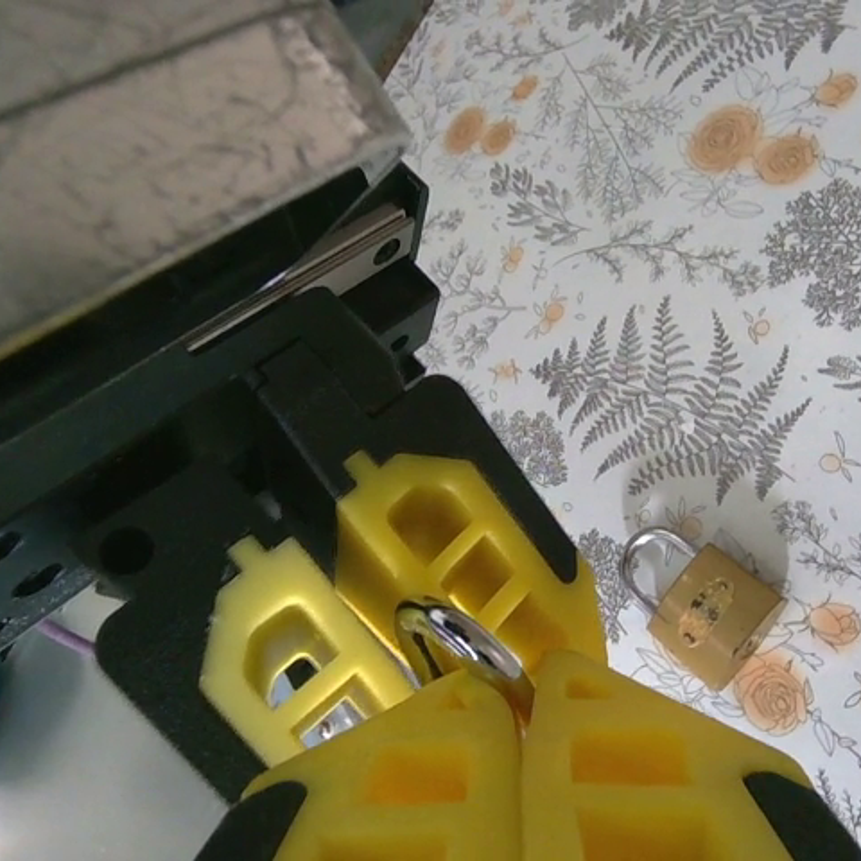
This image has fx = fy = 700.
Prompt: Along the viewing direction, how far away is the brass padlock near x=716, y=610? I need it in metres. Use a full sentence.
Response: The brass padlock near x=716, y=610 has a depth from the camera of 0.287 m.

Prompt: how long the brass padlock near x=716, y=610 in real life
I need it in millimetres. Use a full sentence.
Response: Measured along its longest side, the brass padlock near x=716, y=610 is about 74 mm.

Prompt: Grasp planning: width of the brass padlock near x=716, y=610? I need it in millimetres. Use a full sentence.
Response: Width-wise, the brass padlock near x=716, y=610 comes in at 47 mm.

